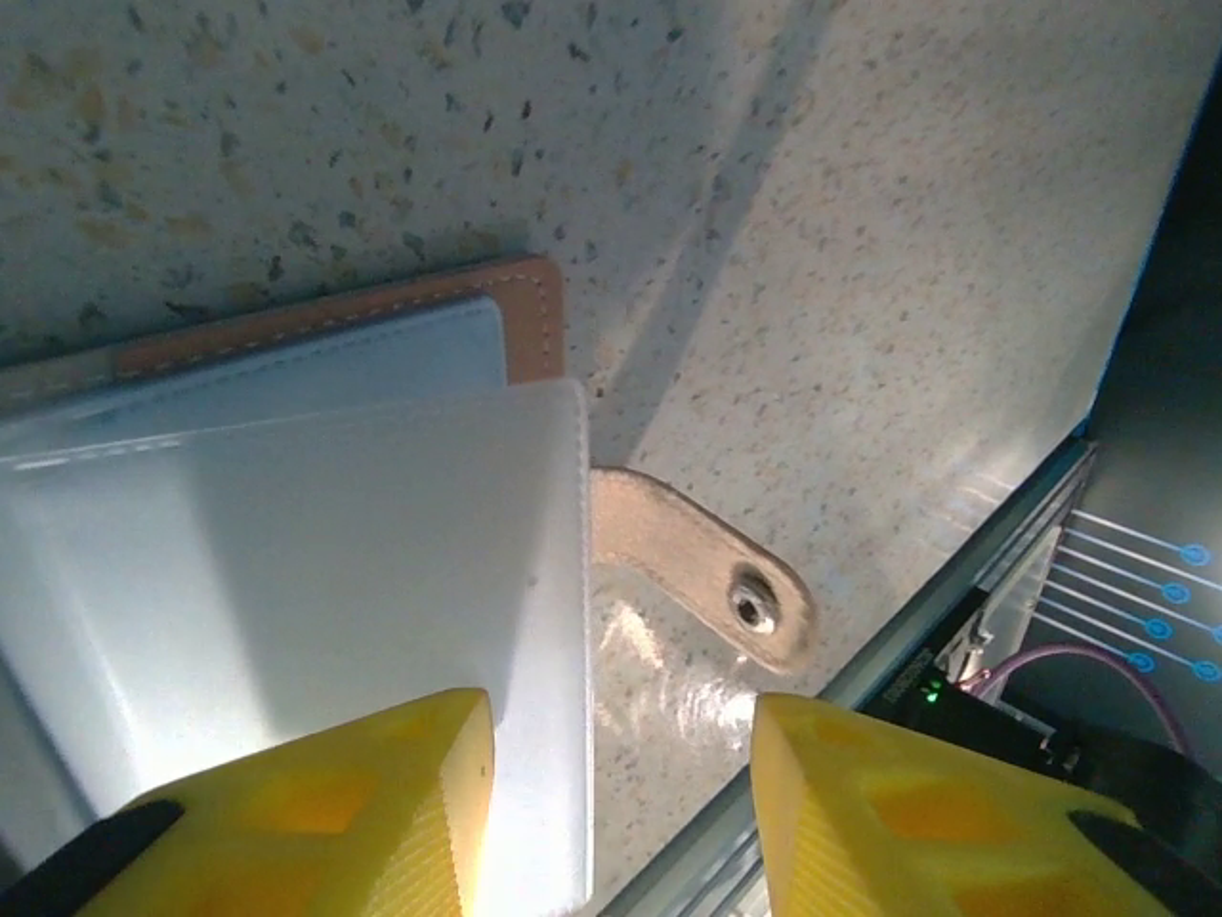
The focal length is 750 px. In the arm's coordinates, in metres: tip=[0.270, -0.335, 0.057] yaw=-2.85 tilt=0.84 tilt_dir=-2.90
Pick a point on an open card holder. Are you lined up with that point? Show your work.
Open card holder: at (287, 497)
Spot straight below the gripper: (442, 597)
Error right in the picture ≈ -0.018 m
Error up in the picture ≈ 0.026 m
Picture right, in the arm's axes = (cos(yaw), sin(yaw)) = (cos(-2.85), sin(-2.85)) = (-0.958, -0.287)
Picture up, in the arm's axes = (-sin(yaw), cos(yaw)) = (0.287, -0.958)
Move = error right × picture right + error up × picture up = -0.018 × (-0.958, -0.287) + 0.026 × (0.287, -0.958) = (0.025, -0.020) m
New position = tip + move = (0.270, -0.335) + (0.025, -0.020) = (0.295, -0.355) m
Length of the move = √(0.025² + (-0.020)²) = 0.032 m
Lined up (within 0.02 m)? 0.032 ≥ 0.02, so no
